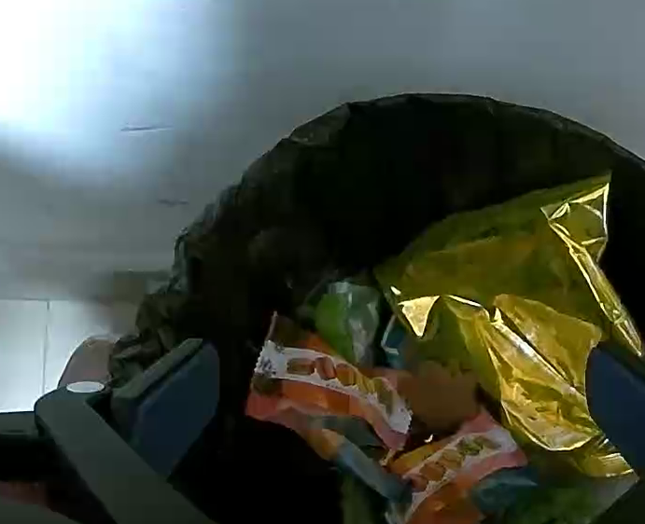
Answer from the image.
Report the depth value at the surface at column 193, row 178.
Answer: Roughly 18.2 inches
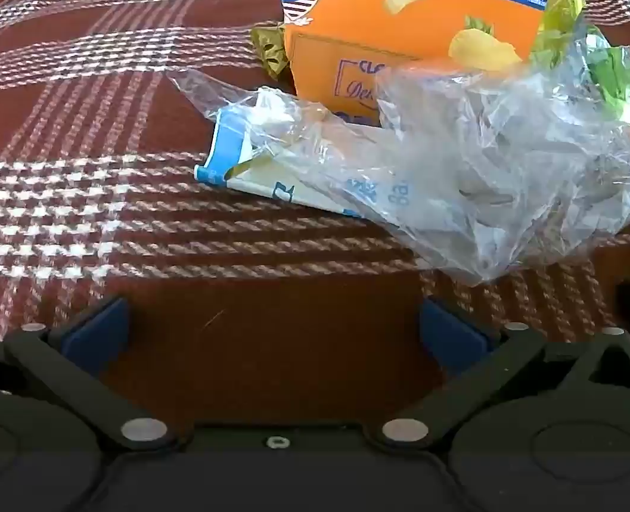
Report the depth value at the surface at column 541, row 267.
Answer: Roughly 6.8 inches
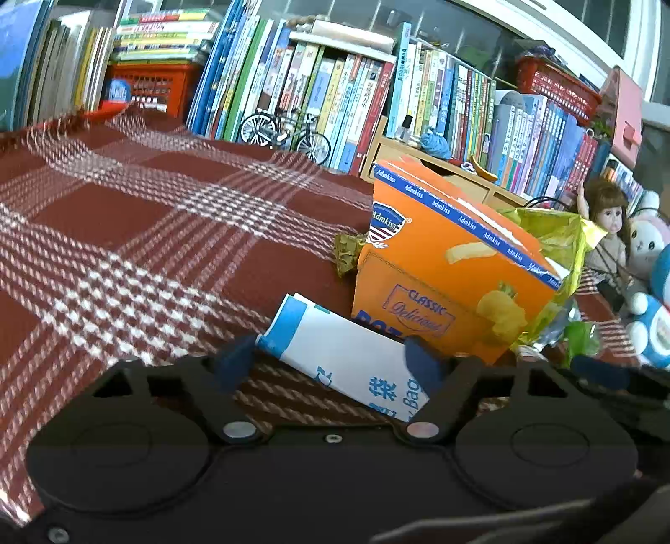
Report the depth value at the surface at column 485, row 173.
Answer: Roughly 21.9 inches
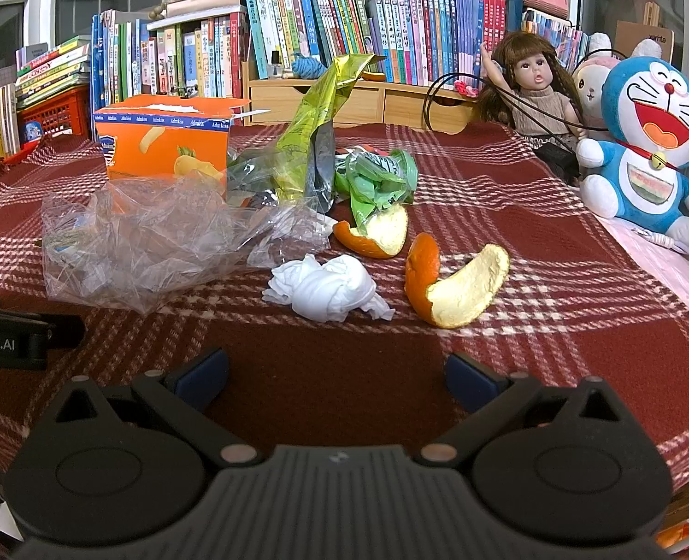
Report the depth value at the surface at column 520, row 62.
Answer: Roughly 16.0 inches
